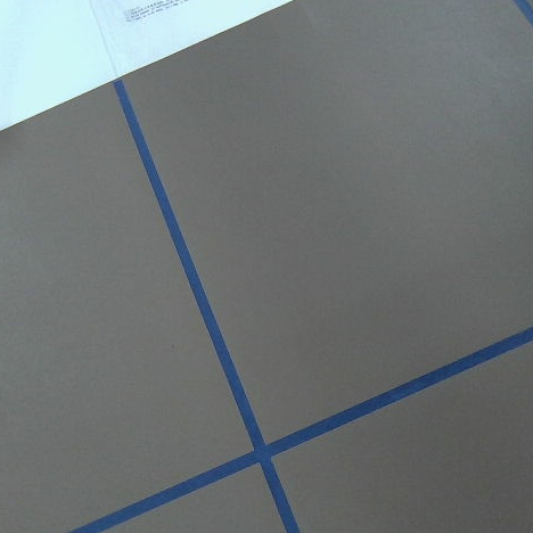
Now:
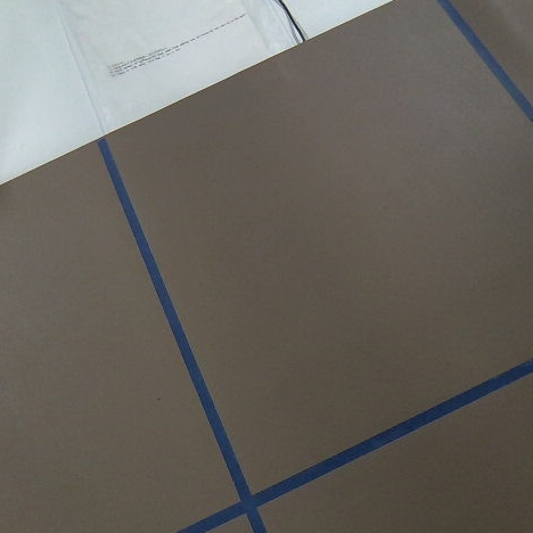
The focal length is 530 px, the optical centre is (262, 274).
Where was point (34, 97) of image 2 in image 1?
[46, 41]
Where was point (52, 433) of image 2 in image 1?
[63, 377]
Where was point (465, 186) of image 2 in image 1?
[496, 137]
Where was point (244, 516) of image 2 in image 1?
[257, 465]
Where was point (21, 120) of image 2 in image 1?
[32, 64]
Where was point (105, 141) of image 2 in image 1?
[121, 83]
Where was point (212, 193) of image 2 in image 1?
[231, 138]
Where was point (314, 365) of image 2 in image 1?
[334, 315]
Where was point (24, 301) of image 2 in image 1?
[35, 244]
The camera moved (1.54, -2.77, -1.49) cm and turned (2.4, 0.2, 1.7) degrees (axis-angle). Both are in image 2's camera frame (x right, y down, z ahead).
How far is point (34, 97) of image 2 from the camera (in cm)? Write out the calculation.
In image 1: (46, 41)
Lens distortion: small
With the camera's turn undone = (46, 41) rotated by (-2.4, -0.2, -1.7) degrees = (41, 73)
Parallax in y = 73 - 97 = -24 px
Pixels from centre = 73 - 274 = -201 px
Depth = (focal length × move down - pixels from centre × move ahead) / parallax = (530 × (-2.77) - (-201) × (-1.49)) / (-24) = (-1468.1 - 299.49) / (-24) = -1767.59 / (-24) = 73.6 cm
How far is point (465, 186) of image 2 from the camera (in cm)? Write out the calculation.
In image 1: (496, 137)
Lens distortion: small
With the camera's turn undone = (496, 137) rotated by (-2.4, -0.2, -1.7) degrees = (488, 154)
Parallax in y = 154 - 186 = -32 px
Pixels from centre = 154 - 274 = -120 px
Depth = (focal length × move down - pixels from centre × move ahead) / parallax = (530 × (-2.77) - (-120) × (-1.49)) / (-32) = (-1468.1 - 178.8) / (-32) = -1646.9 / (-32) = 51.5 cm
